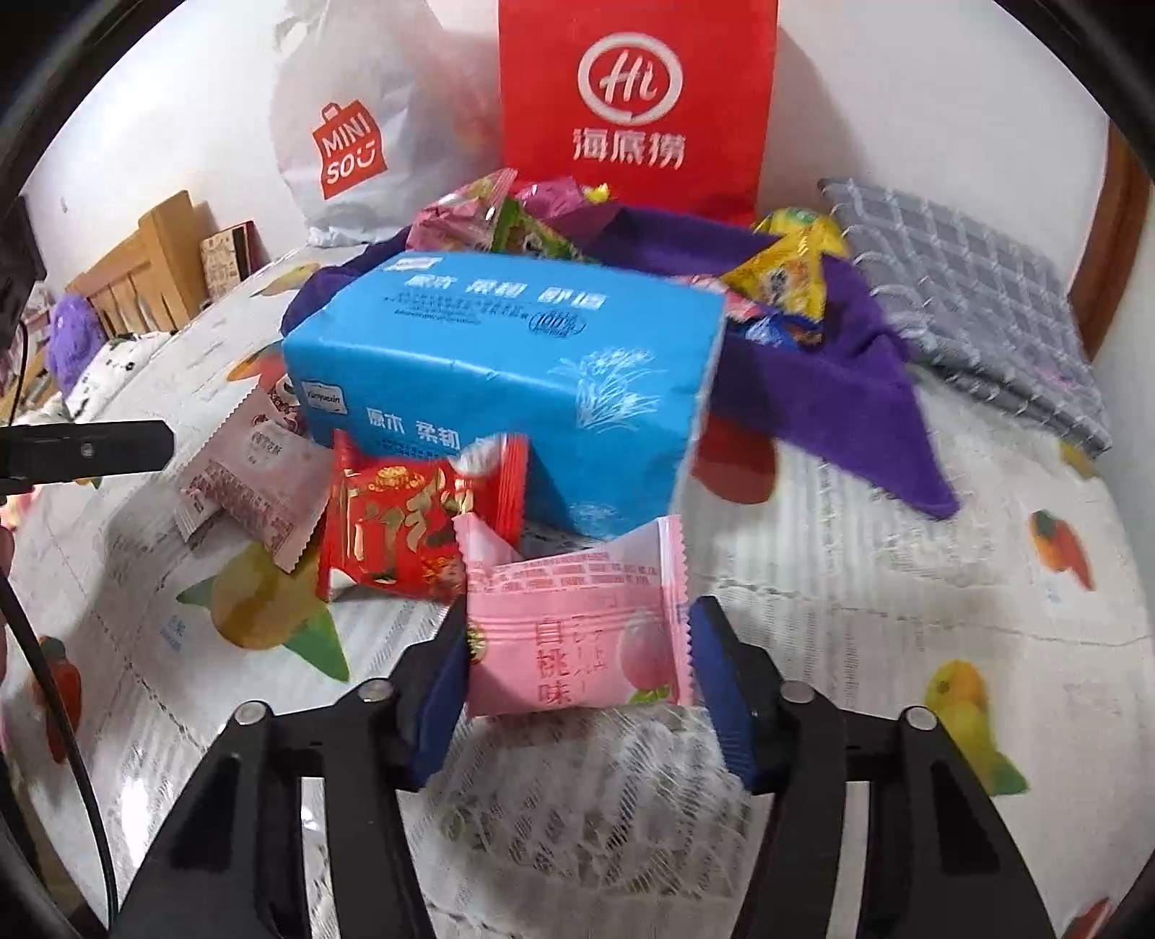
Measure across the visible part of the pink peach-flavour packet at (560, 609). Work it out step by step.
Physical size ≈ 5.5 cm
Endpoints: (468, 615), (687, 603)
Size in the image = √((687 - 468)² + (615 - 603)²) = 219 px
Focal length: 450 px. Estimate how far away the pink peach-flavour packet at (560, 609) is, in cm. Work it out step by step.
Distance = focal length · physical size / size in the image = 450 · 5.5 / 219 = 11.3 cm
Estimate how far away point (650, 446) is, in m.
0.110
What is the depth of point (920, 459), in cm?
15.5
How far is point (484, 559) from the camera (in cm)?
11.1
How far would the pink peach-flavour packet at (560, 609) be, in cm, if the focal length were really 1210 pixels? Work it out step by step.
Distance = focal length · physical size / size in the image = 1210 · 5.5 / 219 = 30.4 cm
